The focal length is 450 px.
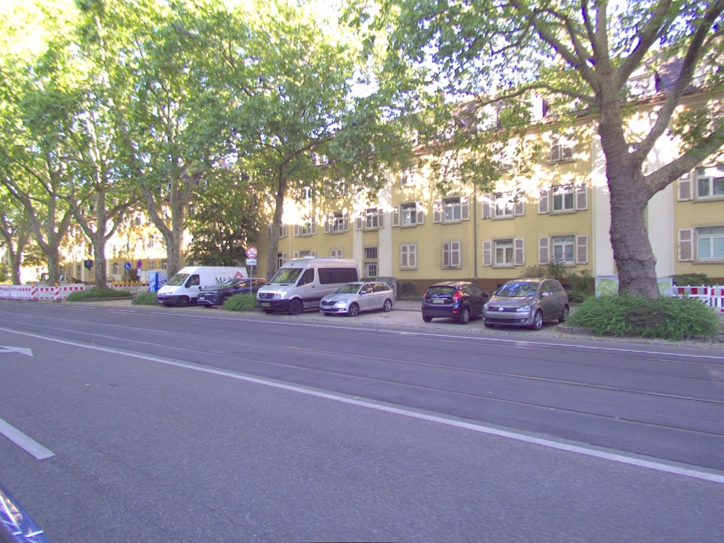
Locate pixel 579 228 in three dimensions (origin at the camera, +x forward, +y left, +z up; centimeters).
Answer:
(2541, -1215, 233)

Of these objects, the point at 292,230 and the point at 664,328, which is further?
the point at 292,230

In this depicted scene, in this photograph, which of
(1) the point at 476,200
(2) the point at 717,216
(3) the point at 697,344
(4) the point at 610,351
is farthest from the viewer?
(1) the point at 476,200

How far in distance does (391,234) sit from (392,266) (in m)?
2.31

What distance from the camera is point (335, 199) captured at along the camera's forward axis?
36.4m

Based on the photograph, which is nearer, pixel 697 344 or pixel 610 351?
pixel 610 351

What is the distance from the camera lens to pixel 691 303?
12.3 metres

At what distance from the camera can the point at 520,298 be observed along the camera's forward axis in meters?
14.4

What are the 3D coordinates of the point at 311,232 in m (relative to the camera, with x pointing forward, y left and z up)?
(37.85, 4.29, 3.21)

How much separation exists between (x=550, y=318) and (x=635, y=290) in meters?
2.51

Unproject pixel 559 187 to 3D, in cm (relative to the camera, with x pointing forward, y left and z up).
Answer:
(2631, -1144, 473)

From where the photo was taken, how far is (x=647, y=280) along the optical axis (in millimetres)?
13299

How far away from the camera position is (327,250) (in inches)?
1449

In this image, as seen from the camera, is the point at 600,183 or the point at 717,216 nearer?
the point at 717,216

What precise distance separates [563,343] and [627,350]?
4.92 ft

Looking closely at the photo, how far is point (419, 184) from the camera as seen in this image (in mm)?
31703

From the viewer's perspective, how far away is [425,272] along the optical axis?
31311mm

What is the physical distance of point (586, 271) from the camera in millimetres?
24176

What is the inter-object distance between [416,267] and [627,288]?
18484mm

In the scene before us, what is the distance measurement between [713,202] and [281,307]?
69.0ft

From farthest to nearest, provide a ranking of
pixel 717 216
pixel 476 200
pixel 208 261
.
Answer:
pixel 208 261 → pixel 476 200 → pixel 717 216

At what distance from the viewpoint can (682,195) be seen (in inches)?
888

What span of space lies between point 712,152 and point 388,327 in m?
10.8
